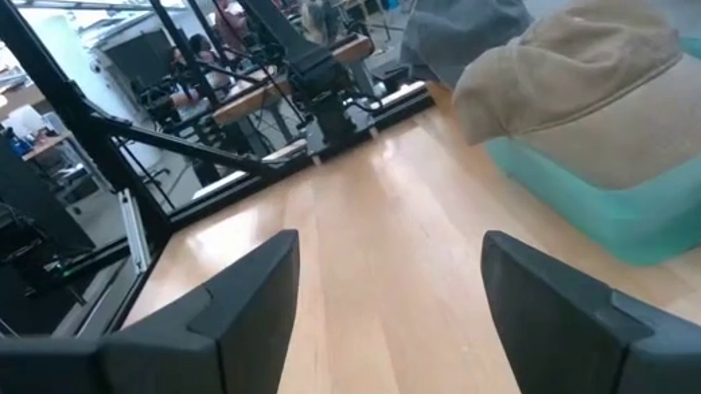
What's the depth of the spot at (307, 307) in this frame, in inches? 15.0
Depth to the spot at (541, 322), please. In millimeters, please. 81
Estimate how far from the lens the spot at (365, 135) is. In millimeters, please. 668
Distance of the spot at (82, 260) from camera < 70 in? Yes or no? Yes
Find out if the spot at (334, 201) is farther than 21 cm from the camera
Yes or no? Yes
